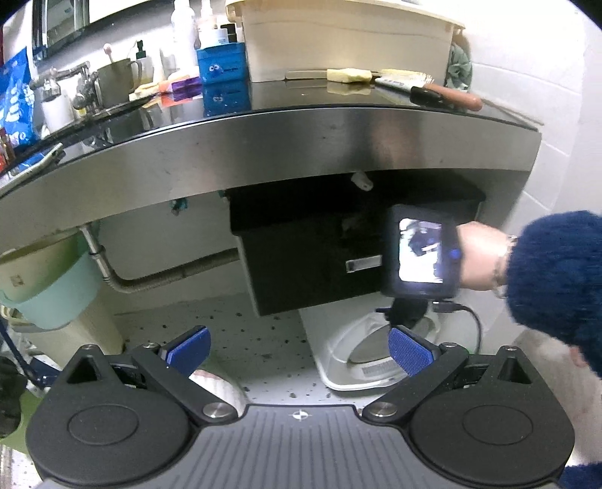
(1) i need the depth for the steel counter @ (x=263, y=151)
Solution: 241 mm.
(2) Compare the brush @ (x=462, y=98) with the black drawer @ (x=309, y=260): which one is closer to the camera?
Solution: The brush.
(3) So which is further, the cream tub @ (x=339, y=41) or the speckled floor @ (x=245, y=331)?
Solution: The speckled floor.
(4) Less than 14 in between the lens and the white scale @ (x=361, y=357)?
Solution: No.
